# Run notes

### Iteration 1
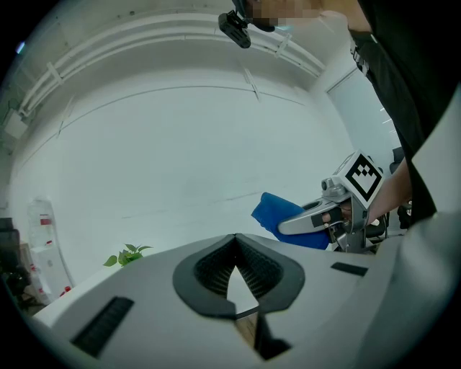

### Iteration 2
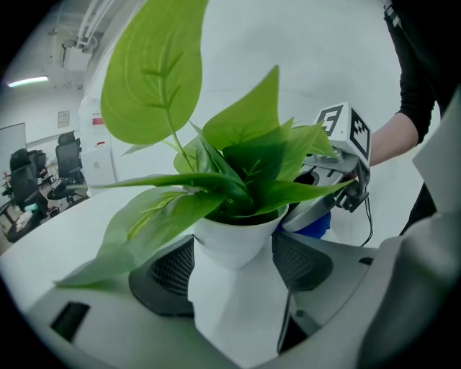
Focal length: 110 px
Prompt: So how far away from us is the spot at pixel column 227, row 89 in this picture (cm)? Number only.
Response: 29.8

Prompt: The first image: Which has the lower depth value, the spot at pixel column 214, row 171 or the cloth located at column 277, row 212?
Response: cloth located at column 277, row 212

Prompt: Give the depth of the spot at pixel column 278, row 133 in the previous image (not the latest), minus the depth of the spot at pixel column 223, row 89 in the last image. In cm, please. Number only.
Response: 66.5

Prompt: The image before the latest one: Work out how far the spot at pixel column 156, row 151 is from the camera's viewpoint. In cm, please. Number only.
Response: 66.4

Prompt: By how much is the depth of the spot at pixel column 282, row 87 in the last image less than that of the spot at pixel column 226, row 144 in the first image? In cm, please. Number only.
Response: 55.5

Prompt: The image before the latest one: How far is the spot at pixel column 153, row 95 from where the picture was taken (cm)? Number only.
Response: 70.0

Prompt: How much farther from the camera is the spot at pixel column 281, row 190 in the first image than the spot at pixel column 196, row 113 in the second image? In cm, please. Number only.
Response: 51.8

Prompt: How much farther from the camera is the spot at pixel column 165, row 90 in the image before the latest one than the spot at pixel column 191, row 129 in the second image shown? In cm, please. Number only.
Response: 34.6

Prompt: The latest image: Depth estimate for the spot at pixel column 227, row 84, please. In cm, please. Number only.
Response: 29.2

